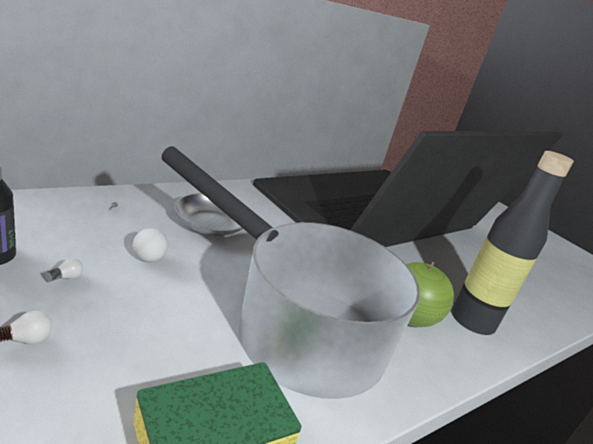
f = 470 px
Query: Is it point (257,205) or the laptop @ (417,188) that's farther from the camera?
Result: Point (257,205)
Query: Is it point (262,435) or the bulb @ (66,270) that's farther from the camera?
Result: The bulb @ (66,270)
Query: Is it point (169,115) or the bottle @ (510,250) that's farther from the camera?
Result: Point (169,115)
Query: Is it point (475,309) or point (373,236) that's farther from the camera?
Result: Point (373,236)
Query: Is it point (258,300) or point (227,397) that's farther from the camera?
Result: Point (258,300)
